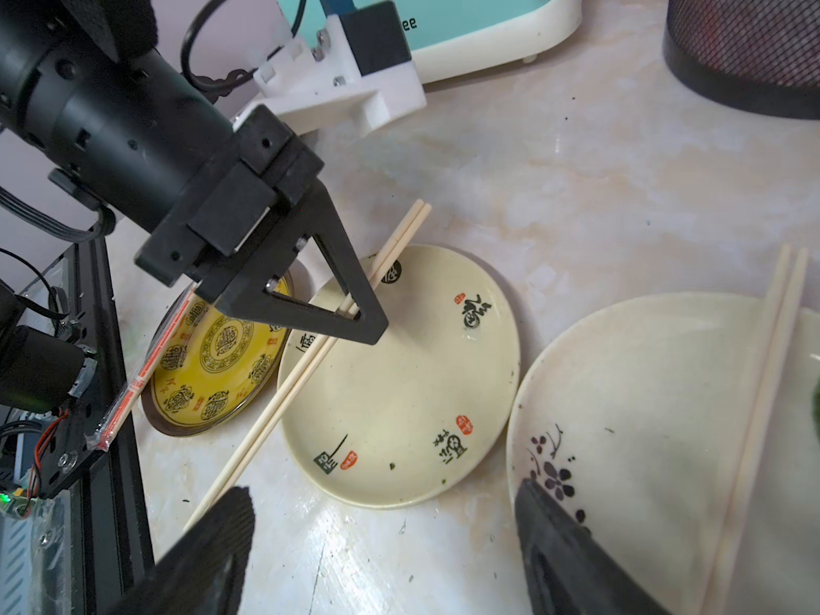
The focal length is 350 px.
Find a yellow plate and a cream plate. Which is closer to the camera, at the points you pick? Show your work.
Yellow plate: pixel (221, 355), depth ≈ 29.2 cm
Cream plate: pixel (396, 416), depth ≈ 20.7 cm
Comparison: 20.7 < 29.2
Answer: cream plate
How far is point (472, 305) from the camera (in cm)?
21.7
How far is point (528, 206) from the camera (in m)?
0.24
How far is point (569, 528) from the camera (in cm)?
7.4
